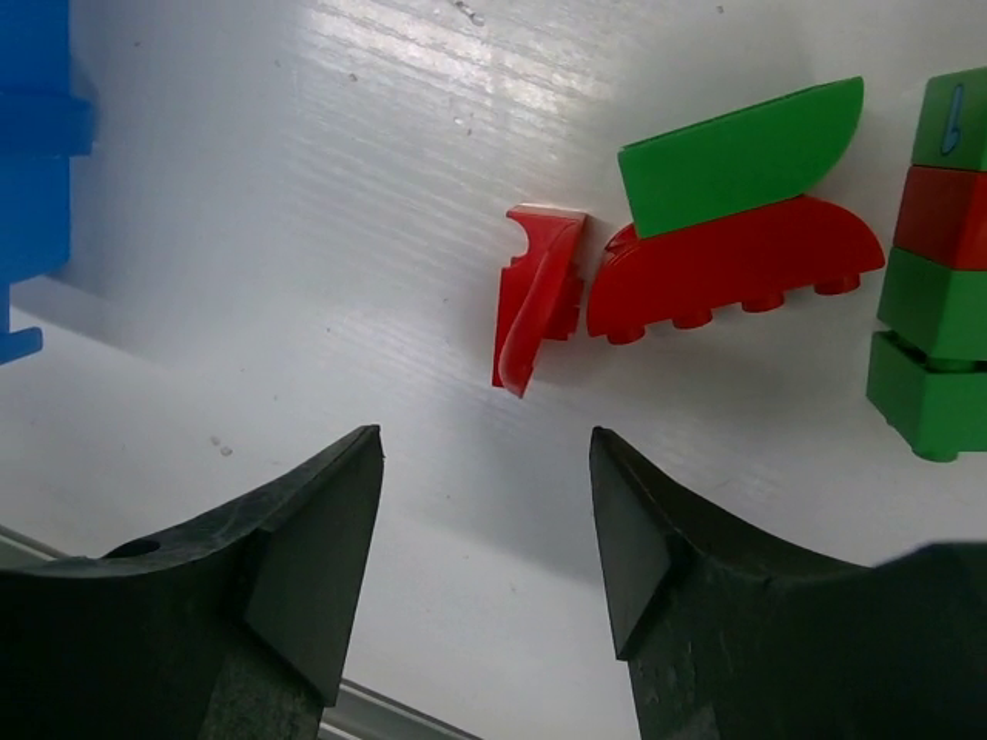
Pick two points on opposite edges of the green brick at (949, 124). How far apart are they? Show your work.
True span: about 2.0 cm
Opposite edges: (949, 74), (949, 167)
Span in pixels = 167 - 74 = 93 px
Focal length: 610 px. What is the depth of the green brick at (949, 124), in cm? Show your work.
Distance = focal length * true span / span in pixels = 610 * 2.0 / 93 = 13.1 cm
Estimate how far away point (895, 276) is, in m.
0.147
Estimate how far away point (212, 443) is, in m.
0.214
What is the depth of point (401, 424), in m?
0.197
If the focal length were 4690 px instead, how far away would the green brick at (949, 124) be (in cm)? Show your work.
Distance = focal length * true span / span in pixels = 4690 * 2.0 / 93 = 100.9 cm
